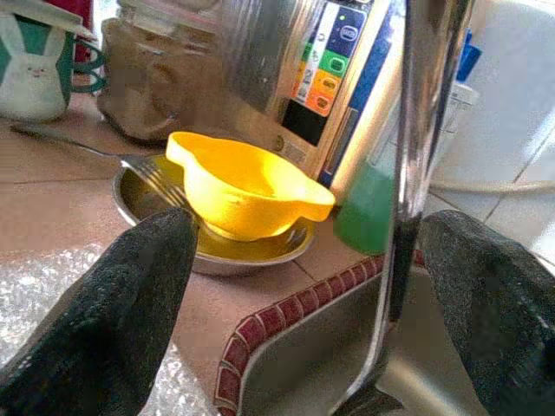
Tell me if the point at 370,46 is farther away than the point at 436,393. Return a boolean.
False

Tell me if the point at 143,205 is farther away than the point at 295,57. Return a boolean.
False

Tell me if the mug near 35,65 is farther away than the point at 167,287. Return a boolean.
True

